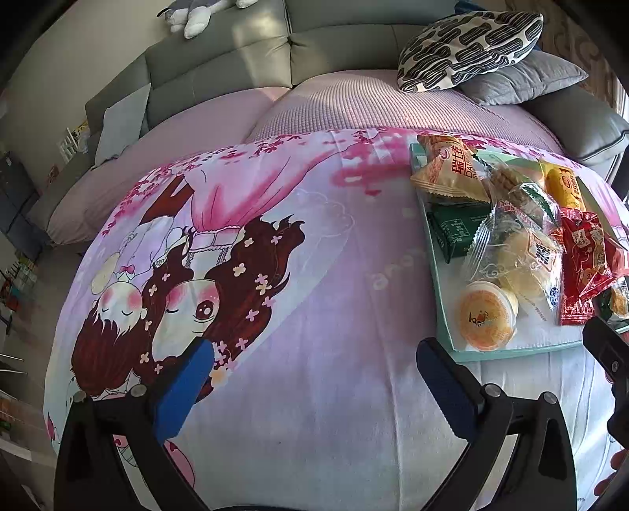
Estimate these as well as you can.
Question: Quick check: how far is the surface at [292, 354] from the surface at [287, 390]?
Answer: They're about 1 inch apart.

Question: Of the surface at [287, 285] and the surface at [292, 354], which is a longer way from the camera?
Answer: The surface at [287, 285] lies farther out.

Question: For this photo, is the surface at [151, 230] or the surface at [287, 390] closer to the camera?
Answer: Looks like the surface at [287, 390].

